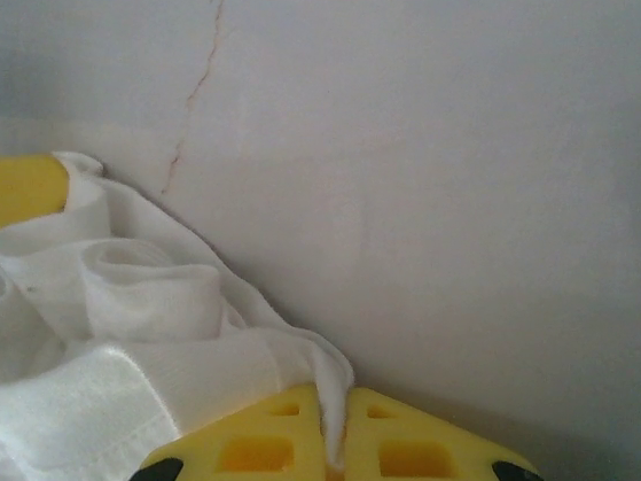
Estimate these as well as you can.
1. Report the depth value at point (20,160). I need it in millimeters. Tell me briefly.
Maybe 142 mm.
2. How far away does the cloth at (115,318) sit from the point where this was shot in millimeters? Answer in a sentence.
The depth is 94 mm.
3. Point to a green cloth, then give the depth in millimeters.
I can't answer that: there isn't a green cloth in the photo.
4. What distance separates point (181,363) from the camera in millimeters? Tell me briefly.
79 mm or so.
